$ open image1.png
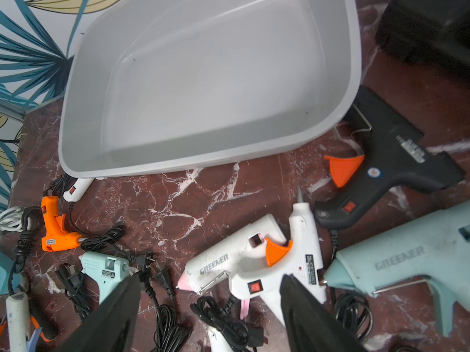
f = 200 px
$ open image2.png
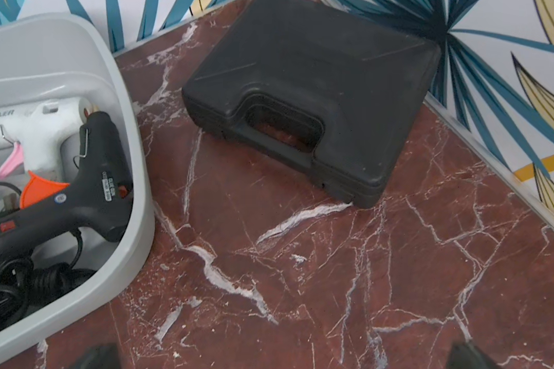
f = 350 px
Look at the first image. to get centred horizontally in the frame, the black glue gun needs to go left.
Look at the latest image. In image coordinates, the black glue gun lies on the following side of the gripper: left.
